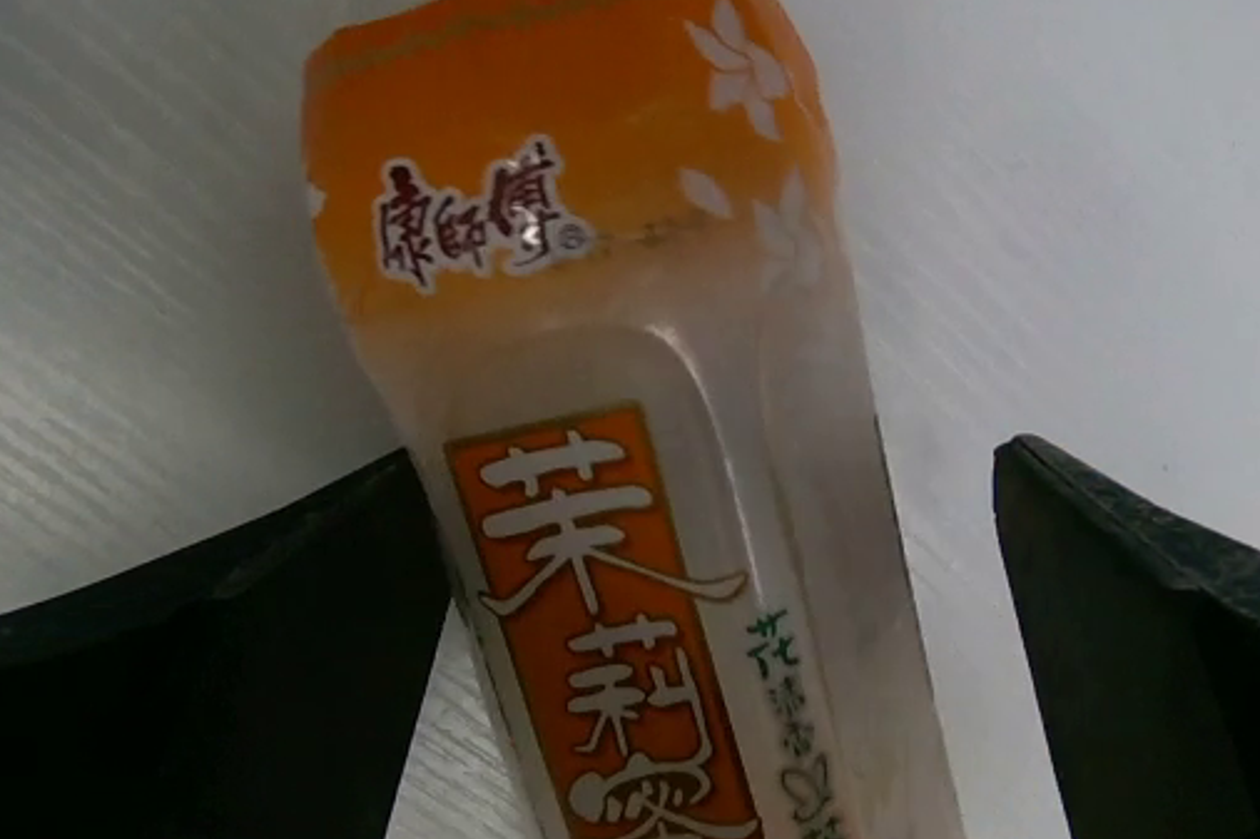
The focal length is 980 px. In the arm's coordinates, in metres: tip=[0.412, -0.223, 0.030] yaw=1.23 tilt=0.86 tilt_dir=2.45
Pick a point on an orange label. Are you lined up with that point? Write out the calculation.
Orange label: at (509, 138)
Going straight down, the gripper lands at: (723, 458)
Error right in the picture ~ -0.036 m
Error up in the picture ~ 0.042 m
Picture right, in the arm's axes = (cos(yaw), sin(yaw)) = (cos(1.23), sin(1.23)) = (0.334, 0.942)
Picture up, in the arm's axes = (-sin(yaw), cos(yaw)) = (-0.942, 0.334)
Move = error right * picture right + error up * picture up = -0.036 * (0.334, 0.942) + 0.042 * (-0.942, 0.334) = (-0.052, -0.020) m
New position = tip + move = (0.412, -0.223) + (-0.052, -0.020) = (0.360, -0.243) m
Distance to move = sqrt((-0.052)**2 + (-0.020)**2) = 0.056 m
Lined up (within 0.02 m)? 0.056 >= 0.02, so no
